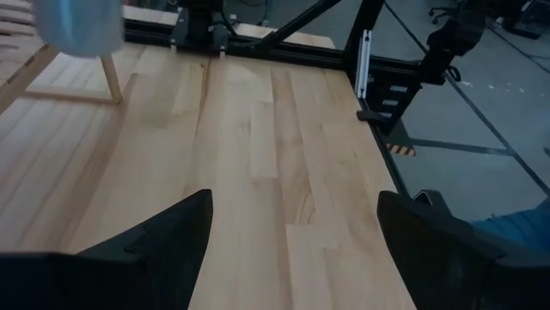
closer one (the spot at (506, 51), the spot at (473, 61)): The spot at (473, 61)
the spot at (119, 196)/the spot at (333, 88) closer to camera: The spot at (119, 196)
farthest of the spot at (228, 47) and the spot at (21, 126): The spot at (228, 47)
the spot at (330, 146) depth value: 50 centimetres
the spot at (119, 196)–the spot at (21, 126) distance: 20 centimetres
